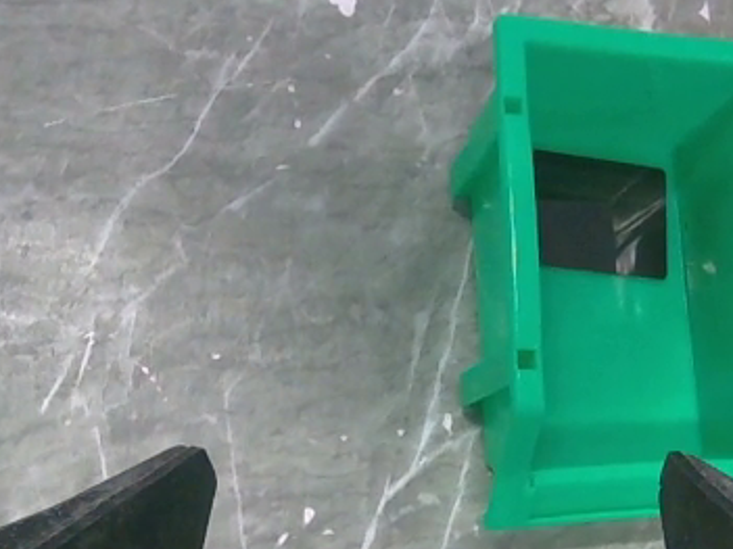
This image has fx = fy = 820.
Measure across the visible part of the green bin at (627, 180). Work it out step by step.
Actual span ≈ 18.2 cm
Edges: (616, 29), (656, 511)
Apparent span = sqrt((656 - 616)^2 + (511 - 29)^2) = 484 px
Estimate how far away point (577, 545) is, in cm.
34.4
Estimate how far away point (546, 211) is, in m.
0.36
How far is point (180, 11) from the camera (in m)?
0.34
